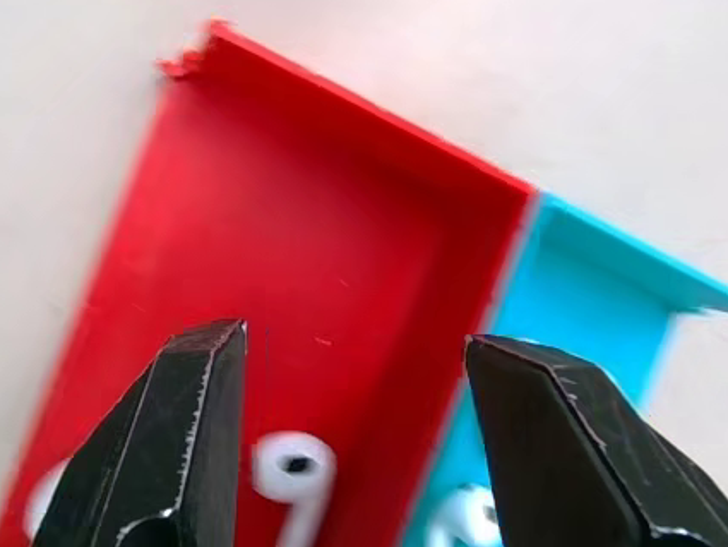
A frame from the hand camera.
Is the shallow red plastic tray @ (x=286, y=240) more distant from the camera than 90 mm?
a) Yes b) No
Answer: a
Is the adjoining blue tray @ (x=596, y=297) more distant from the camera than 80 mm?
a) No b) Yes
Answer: b
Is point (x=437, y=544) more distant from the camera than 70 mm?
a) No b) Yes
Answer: b
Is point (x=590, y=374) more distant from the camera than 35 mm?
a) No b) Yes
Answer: b
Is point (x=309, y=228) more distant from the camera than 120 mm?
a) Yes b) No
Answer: a
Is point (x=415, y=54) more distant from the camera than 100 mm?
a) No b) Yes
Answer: b
